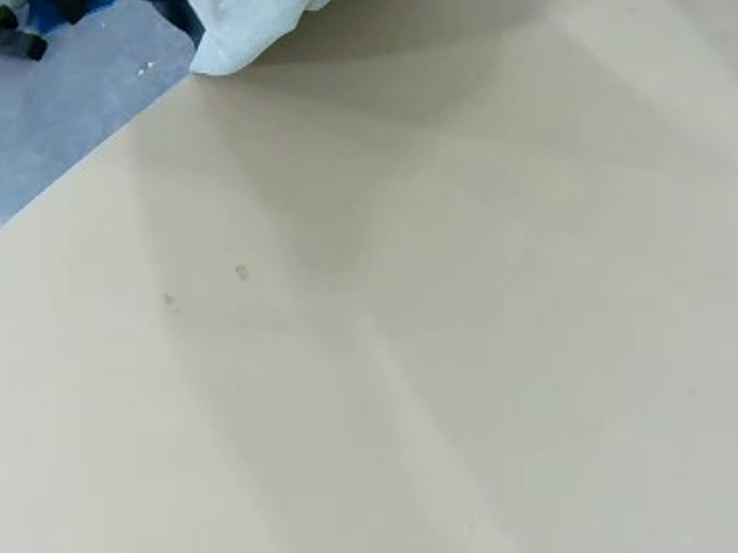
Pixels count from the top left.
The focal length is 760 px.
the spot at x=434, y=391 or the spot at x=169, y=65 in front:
The spot at x=434, y=391.
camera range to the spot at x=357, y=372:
47.8 cm.
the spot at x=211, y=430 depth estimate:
48.7 cm.
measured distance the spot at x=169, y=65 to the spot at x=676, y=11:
154.0 cm.
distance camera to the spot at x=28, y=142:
186.5 cm.
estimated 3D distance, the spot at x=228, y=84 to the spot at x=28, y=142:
151.7 cm.
